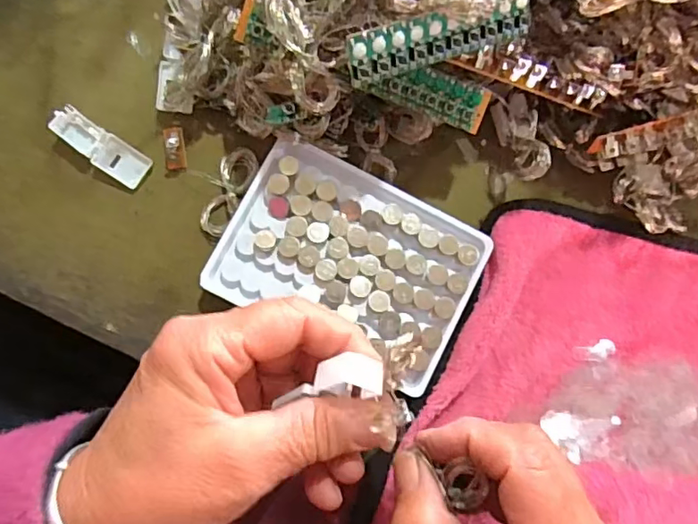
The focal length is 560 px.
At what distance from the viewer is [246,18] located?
0.859ft

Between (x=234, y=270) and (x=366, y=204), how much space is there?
79mm

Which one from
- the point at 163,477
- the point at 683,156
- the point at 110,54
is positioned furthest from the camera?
the point at 110,54

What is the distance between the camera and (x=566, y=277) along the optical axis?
1.038 ft

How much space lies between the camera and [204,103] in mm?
319

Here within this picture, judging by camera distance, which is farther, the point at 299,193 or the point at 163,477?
the point at 299,193

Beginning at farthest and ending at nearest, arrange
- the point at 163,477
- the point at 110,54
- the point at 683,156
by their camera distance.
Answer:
the point at 110,54 → the point at 683,156 → the point at 163,477

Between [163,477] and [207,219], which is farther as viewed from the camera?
[207,219]

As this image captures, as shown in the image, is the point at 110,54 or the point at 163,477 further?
the point at 110,54

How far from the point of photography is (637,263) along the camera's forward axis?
31.9cm

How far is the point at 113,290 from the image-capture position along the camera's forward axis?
12.13 inches

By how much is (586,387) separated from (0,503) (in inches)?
10.79

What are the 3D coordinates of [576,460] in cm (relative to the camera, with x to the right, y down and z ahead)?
(12.2, 10.7, 30.2)

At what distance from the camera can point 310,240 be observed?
0.970 ft

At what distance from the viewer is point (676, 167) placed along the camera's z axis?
29.6cm

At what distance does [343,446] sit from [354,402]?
1.7 centimetres

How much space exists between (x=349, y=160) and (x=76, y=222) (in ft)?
0.504

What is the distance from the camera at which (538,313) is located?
1.025ft

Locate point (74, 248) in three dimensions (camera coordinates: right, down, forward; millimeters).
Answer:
(-150, -8, 309)

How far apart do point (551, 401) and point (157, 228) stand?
236 mm

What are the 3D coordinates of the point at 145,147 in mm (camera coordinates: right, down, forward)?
(-114, -64, 317)

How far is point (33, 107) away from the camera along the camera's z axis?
314 mm

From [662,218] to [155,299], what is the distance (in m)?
0.279
